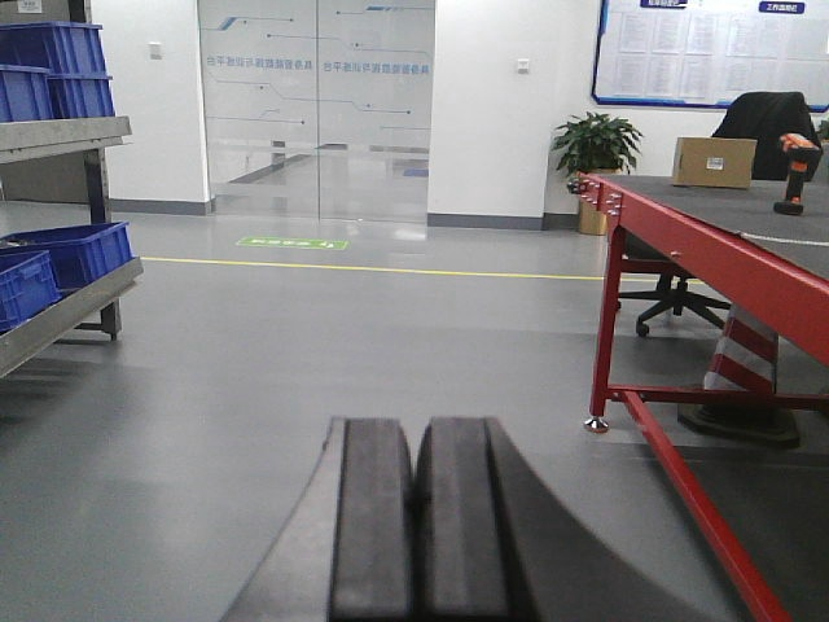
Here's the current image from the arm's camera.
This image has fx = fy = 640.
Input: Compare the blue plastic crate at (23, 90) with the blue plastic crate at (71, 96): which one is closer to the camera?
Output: blue plastic crate at (23, 90)
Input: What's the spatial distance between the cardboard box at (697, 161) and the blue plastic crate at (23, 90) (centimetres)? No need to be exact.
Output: 204
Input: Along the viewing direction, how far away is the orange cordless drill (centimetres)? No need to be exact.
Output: 150
